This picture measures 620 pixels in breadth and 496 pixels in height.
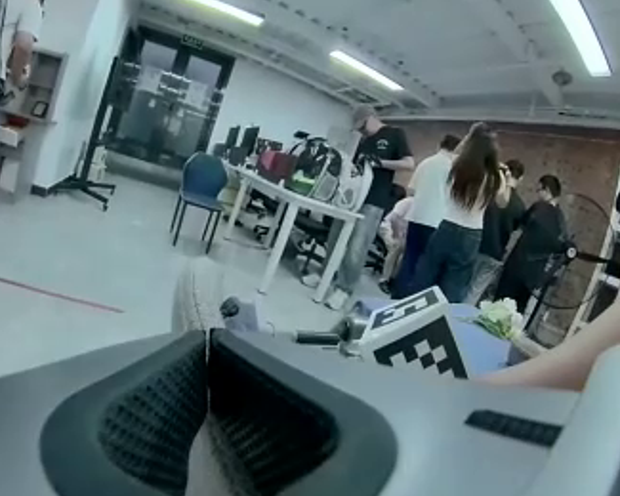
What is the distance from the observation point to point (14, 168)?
4.470 feet

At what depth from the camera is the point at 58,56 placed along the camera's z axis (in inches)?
54.92

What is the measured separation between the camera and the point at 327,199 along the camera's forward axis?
2.107 m

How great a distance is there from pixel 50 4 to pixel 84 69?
0.706 metres

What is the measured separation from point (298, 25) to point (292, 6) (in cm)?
26.9

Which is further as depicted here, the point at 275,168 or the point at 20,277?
the point at 275,168

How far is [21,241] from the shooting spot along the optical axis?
119.3 centimetres

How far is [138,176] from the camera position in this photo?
158.89 inches

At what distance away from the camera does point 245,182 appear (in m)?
2.968

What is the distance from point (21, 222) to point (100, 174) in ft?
5.785

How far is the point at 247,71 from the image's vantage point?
13.787ft

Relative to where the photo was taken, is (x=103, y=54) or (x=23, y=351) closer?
(x=23, y=351)

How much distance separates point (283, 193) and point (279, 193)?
0.065 m

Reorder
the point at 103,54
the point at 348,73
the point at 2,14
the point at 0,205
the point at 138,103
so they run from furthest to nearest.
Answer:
the point at 348,73, the point at 138,103, the point at 103,54, the point at 0,205, the point at 2,14

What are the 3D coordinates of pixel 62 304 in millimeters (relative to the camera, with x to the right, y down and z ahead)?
(-1108, 326, 1031)

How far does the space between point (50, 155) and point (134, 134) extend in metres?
2.435

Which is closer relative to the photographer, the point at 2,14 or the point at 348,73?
the point at 2,14

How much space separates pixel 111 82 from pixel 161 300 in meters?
2.108

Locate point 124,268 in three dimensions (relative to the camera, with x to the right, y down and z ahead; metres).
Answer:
(-1.144, 0.171, 1.596)

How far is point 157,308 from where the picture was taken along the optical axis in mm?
1427

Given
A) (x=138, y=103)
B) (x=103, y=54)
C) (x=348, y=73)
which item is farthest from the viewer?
(x=348, y=73)

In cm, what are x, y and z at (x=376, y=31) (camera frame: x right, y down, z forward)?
(103.4, -263.7, 319.1)

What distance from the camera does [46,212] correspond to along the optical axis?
162.7cm
